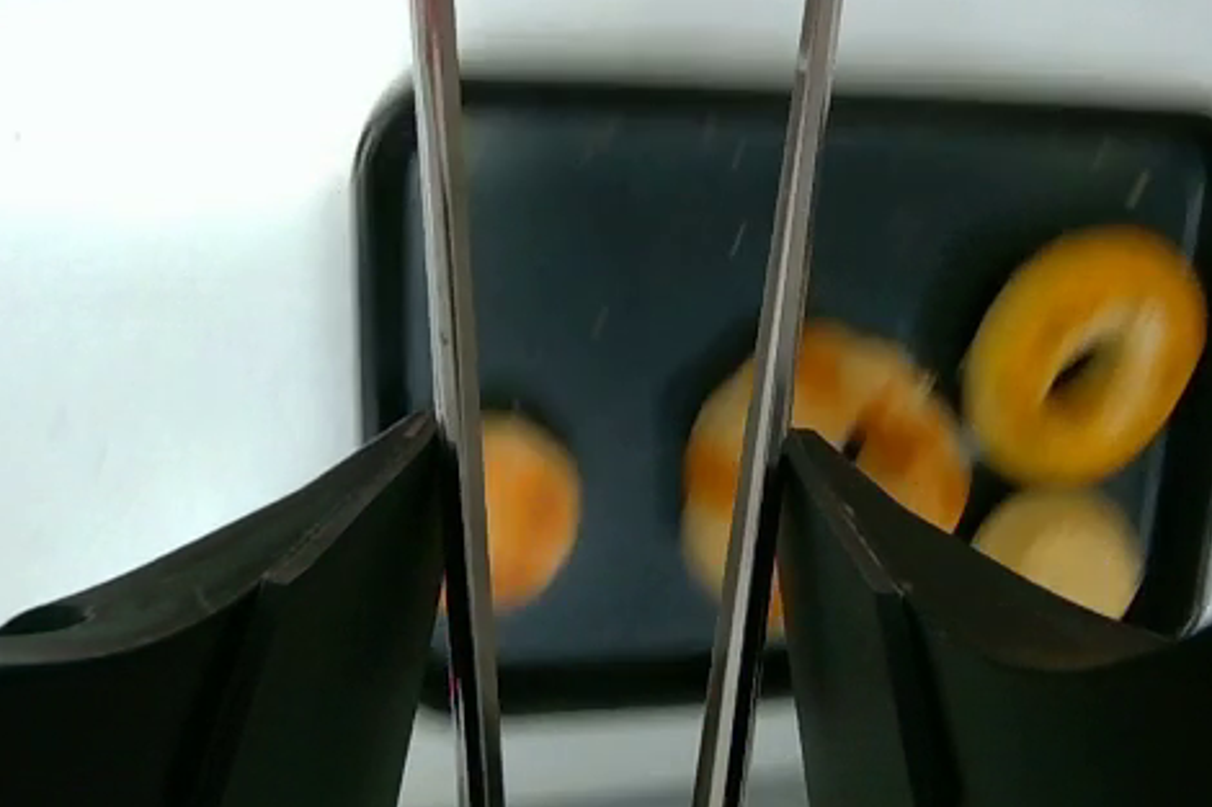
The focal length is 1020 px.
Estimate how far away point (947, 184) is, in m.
0.385
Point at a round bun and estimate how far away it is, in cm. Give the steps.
Position in the image: (1089, 344)
Opposite edges: (1008, 476), (1157, 238)
Apparent span = √((1157 − 1008)² + (476 − 238)²) = 281 px
Physical span ≈ 10.5 cm
Depth = focal length × physical span / apparent span = 1020 × 10.5 / 281 = 38.1 cm
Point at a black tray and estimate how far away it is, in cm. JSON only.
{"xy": [625, 199], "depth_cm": 36.4}
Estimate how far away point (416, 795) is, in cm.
40.2
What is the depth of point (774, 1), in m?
0.359
